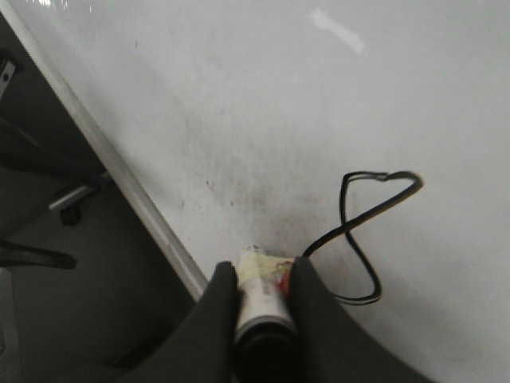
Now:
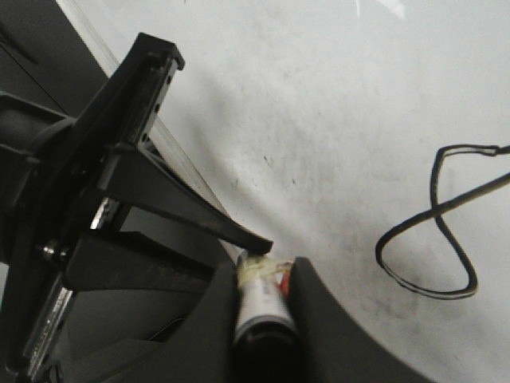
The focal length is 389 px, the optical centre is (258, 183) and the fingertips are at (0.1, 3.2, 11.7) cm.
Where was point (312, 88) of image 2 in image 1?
[244, 122]
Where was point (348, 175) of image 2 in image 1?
[276, 197]
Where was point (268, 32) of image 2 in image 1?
[207, 75]
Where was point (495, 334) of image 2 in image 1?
[396, 334]
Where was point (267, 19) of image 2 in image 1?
[206, 64]
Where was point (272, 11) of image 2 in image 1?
[209, 58]
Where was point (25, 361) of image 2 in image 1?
out of view
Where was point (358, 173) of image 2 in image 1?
[284, 195]
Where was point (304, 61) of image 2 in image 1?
[237, 100]
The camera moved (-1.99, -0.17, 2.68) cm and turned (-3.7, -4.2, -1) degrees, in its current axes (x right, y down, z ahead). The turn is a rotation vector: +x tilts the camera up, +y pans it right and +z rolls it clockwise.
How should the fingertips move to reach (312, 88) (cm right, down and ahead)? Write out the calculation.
Same point in image 1: (244, 122)
Lens distortion: small
With the camera's turn undone = (244, 122) rotated by (3.7, 4.2, 1) degrees = (274, 96)
Shift in x = 274 - 312 = -38 px
Pixels from centre = 274 - 258 = 16 px
Depth = (focal length * move right - pixels from centre * move ahead) / shift = (389 * (-1.99) - 16 * 2.68) / (-38) = (-774.11 - 42.88) / (-38) = -816.99 / (-38) = 21.5 cm
Right of the camera = (x - centre x) * depth / focal length = (312 - 258) * 21.5 / 389 = 3.0 cm
Down from the camera = (y - centre y) * depth / focal length = (88 - 183) * 21.5 / 389 = -5.3 cm
From the fingertips = (right, down, depth) - fingertips = (3.0, -5.3, 21.5) - (0.1, 3.2, 11.7) = (2.9, -8.5, 9.8) cm
If I closed now, would that point be between the fingertips? no
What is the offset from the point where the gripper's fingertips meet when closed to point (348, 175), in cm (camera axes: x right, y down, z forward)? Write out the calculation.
Same point in image 1: (276, 197)
Lens distortion: small
With the camera's turn undone = (276, 197) rotated by (3.7, 4.2, 1) degrees = (305, 172)
Shift in x = 305 - 348 = -43 px
Pixels from centre = 305 - 258 = 47 px
Depth = (focal length * move right - pixels from centre * move ahead) / shift = (389 * (-1.99) - 47 * 2.68) / (-43) = (-774.11 - 125.96) / (-43) = -900.07 / (-43) = 20.9 cm
Right of the camera = (x - centre x) * depth / focal length = (348 - 258) * 20.9 / 389 = 4.8 cm
Down from the camera = (y - centre y) * depth / focal length = (175 - 183) * 20.9 / 389 = -0.4 cm
From the fingertips = (right, down, depth) - fingertips = (4.8, -0.4, 20.9) - (0.1, 3.2, 11.7) = (4.7, -3.6, 9.2) cm
If I closed now, would that point be between the fingertips? no
